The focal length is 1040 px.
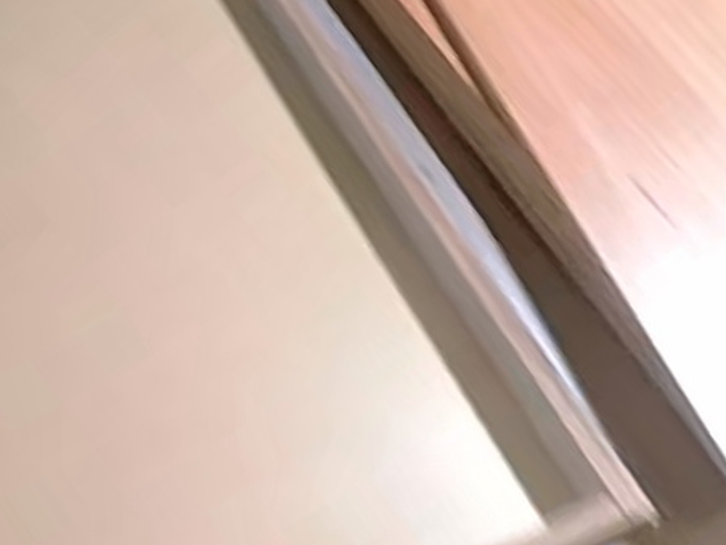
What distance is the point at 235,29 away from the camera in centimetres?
95.2

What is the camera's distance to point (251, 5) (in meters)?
0.901

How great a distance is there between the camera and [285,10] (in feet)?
2.809

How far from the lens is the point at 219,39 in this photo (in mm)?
946

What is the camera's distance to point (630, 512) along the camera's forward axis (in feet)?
1.950

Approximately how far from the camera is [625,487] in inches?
24.20
